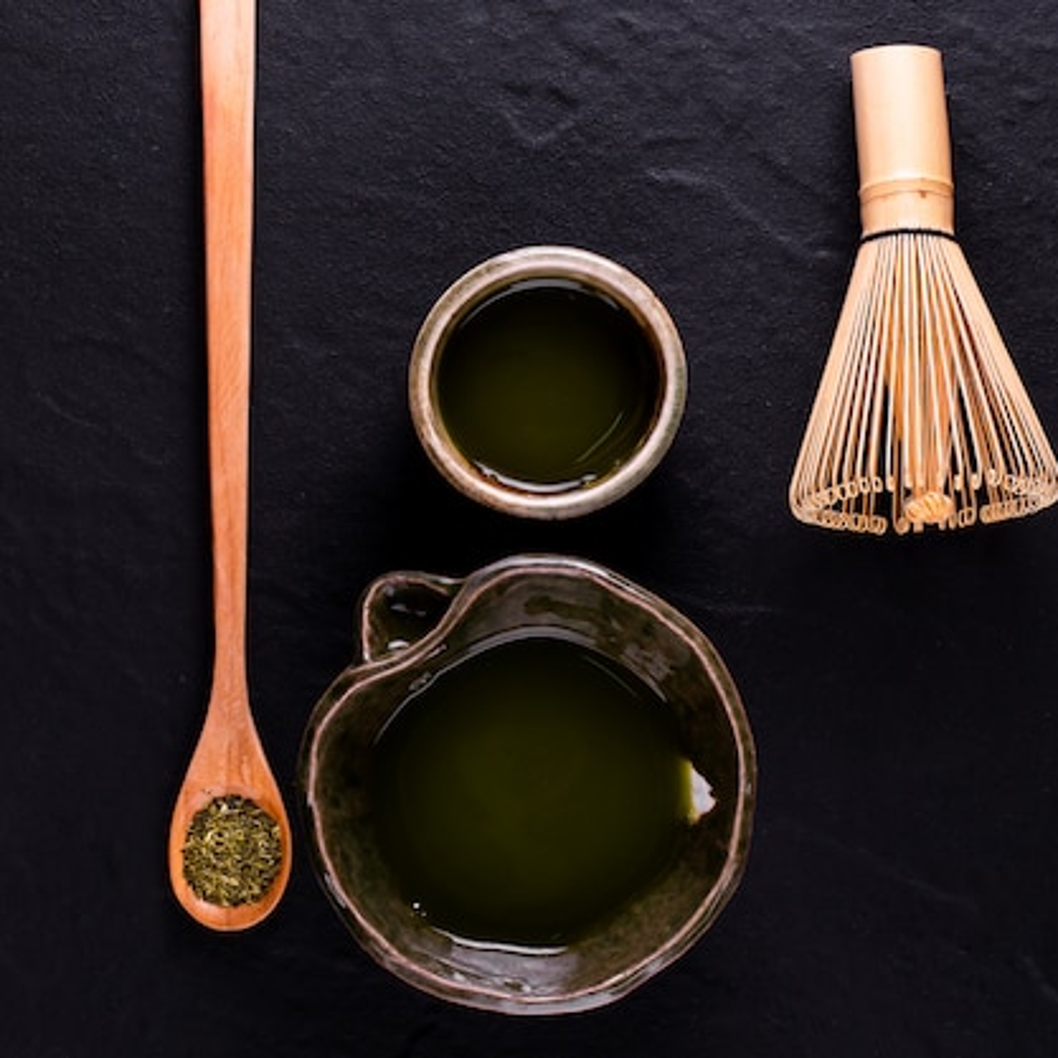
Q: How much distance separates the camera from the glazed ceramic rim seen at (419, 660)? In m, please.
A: I'd estimate 0.68m.
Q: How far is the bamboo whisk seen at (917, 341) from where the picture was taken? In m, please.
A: Estimated at 0.71m.
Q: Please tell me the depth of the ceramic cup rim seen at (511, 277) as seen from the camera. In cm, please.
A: The ceramic cup rim seen at (511, 277) sits about 69cm away.
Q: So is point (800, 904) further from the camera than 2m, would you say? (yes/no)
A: No
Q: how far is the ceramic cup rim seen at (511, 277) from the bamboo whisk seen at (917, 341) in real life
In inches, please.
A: Estimated: 4in.
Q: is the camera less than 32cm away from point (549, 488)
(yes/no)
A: No
